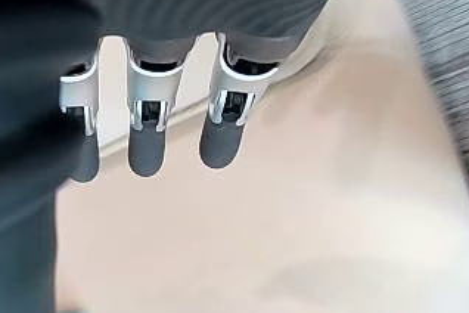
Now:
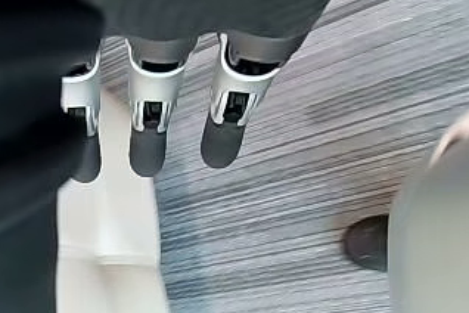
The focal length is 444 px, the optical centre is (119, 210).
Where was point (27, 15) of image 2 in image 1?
on the gripper
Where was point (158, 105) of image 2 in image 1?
on the gripper
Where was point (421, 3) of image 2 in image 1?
out of view
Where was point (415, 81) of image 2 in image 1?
out of view
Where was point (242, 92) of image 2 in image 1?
on the gripper
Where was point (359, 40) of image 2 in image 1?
out of view
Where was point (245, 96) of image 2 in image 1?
on the gripper
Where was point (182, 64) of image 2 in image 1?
on the gripper
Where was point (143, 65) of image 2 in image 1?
on the gripper
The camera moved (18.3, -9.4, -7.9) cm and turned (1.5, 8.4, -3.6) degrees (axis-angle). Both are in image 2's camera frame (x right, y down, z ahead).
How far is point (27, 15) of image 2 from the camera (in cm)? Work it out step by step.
Same point in image 1: it moves with the camera, so can't triangulate
Depth ≈ 5.2 cm
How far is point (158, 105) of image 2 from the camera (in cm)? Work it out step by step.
Same point in image 1: it moves with the camera, so can't triangulate
Depth ≈ 15.5 cm
